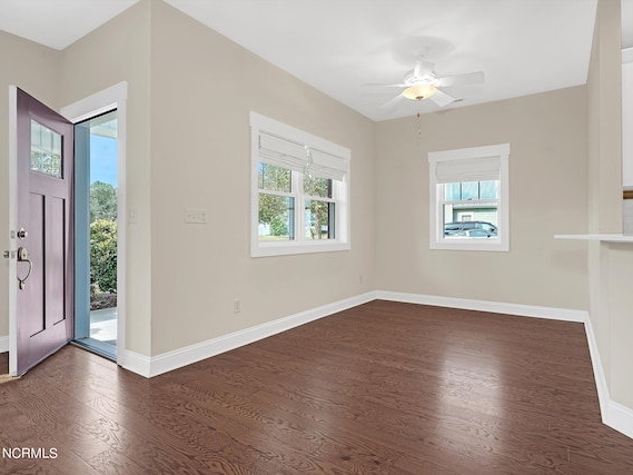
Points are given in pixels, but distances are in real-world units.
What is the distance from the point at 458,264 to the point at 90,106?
4.74m

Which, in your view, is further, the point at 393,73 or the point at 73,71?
the point at 393,73

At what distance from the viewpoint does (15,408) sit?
7.06 feet

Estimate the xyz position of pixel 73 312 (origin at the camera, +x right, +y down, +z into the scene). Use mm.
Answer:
(-2341, 719, 3510)

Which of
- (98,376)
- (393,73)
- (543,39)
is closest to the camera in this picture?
(98,376)

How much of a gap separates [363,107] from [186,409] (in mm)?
4442

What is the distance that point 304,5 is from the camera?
284 cm

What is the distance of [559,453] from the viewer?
1768mm

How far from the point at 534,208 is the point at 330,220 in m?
2.62

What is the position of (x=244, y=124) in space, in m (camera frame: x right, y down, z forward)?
(-0.69, -1.08, 3.47)

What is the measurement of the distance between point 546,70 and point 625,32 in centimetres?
80

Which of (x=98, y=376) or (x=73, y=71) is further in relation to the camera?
(x=73, y=71)

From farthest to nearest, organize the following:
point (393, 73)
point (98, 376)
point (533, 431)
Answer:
point (393, 73) > point (98, 376) > point (533, 431)

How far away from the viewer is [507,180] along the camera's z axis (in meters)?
4.86

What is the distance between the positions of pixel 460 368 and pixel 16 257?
11.1 ft

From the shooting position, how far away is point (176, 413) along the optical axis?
2.13 metres

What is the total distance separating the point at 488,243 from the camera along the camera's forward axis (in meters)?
5.06

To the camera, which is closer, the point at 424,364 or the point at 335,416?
the point at 335,416

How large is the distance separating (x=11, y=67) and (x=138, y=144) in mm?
1694

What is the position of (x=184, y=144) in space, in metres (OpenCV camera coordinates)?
(-1.06, -0.75, 2.91)

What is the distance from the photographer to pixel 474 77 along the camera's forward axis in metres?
3.32

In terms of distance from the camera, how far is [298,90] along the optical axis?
4237mm

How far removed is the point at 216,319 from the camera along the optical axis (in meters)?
3.19
